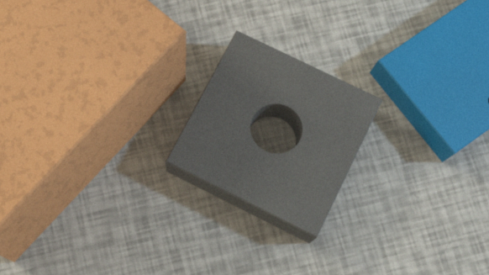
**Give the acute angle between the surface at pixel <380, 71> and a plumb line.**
1°

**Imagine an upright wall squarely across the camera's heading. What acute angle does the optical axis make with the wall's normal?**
72°

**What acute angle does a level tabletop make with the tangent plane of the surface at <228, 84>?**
0°

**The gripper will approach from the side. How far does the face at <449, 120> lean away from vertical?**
90°

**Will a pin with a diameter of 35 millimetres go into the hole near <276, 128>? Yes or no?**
No

